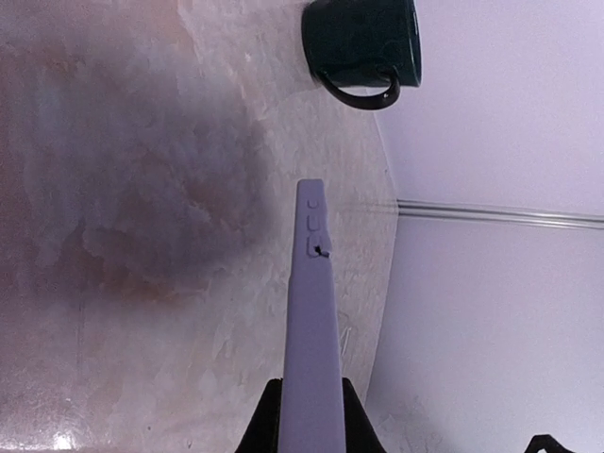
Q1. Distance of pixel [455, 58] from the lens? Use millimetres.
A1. Somewhere near 368 millimetres.

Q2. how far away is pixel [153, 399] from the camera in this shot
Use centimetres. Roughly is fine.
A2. Approximately 13 centimetres.

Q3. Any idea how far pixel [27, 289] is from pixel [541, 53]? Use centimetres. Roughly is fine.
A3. They're about 51 centimetres apart.

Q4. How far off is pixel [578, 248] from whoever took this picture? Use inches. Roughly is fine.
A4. Estimated at 24 inches.

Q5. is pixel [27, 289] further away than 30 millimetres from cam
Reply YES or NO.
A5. YES

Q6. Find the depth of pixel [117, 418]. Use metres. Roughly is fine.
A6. Its depth is about 0.11 metres.

